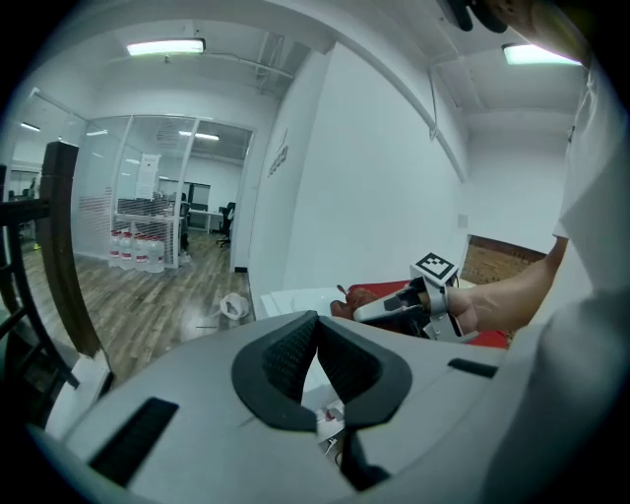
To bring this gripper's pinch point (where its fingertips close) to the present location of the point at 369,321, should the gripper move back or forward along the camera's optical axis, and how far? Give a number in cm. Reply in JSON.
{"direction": "forward", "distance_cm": 10.1}

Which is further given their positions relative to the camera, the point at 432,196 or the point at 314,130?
the point at 432,196

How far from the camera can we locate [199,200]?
4.31 m

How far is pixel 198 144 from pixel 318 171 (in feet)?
16.76

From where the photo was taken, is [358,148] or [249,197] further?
[249,197]

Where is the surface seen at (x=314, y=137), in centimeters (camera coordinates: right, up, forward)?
(-0.4, 44.6, 51.9)

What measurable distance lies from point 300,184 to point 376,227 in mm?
483

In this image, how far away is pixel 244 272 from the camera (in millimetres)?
2352

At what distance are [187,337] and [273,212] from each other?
4.012 ft

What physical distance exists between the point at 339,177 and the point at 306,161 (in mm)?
162

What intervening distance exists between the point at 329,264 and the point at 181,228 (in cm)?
328.2

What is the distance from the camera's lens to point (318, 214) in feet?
2.00

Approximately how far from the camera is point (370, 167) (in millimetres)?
680

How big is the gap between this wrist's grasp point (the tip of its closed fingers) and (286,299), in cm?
27.3

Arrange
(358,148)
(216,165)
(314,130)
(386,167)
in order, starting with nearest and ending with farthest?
(314,130), (358,148), (386,167), (216,165)

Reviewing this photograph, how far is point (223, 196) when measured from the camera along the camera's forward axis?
4.56m

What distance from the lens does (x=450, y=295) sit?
17.3cm

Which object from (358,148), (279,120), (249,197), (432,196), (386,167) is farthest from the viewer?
(249,197)

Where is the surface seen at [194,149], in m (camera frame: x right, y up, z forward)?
(-3.835, 3.135, 3.411)

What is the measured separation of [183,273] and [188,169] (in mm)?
4315

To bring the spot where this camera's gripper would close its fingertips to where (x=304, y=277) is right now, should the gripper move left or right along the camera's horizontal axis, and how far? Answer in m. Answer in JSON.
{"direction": "left", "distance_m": 0.056}

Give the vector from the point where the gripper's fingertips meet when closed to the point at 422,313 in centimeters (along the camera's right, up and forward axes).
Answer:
(15.6, -4.8, 7.9)

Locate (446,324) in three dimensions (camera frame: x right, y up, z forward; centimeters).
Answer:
(18.7, -11.0, 15.9)

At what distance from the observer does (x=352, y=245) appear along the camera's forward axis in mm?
736

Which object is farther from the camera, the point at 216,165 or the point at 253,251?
the point at 216,165

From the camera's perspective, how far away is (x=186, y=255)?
7.013ft

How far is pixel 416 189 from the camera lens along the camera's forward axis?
913 mm
